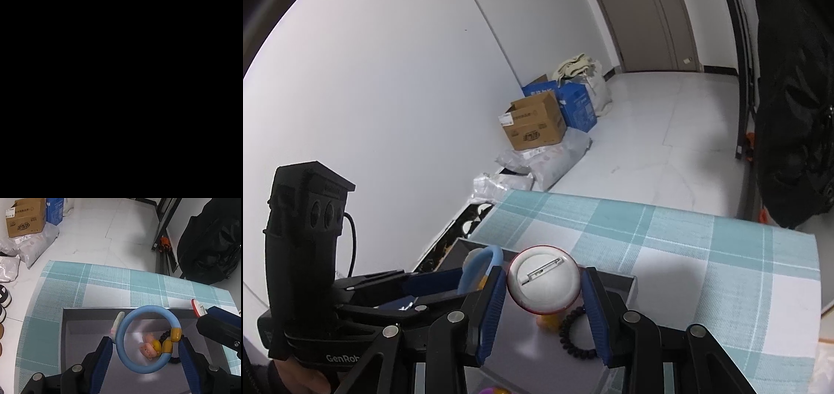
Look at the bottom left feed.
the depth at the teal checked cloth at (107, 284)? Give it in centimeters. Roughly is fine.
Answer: 24 cm.
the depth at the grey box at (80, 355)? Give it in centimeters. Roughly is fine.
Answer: 16 cm.
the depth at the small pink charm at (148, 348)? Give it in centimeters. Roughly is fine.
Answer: 16 cm.
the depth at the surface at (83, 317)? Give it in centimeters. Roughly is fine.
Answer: 14 cm.
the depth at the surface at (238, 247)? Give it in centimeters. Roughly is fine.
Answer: 31 cm.
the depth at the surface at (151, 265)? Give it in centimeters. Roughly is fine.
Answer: 97 cm.
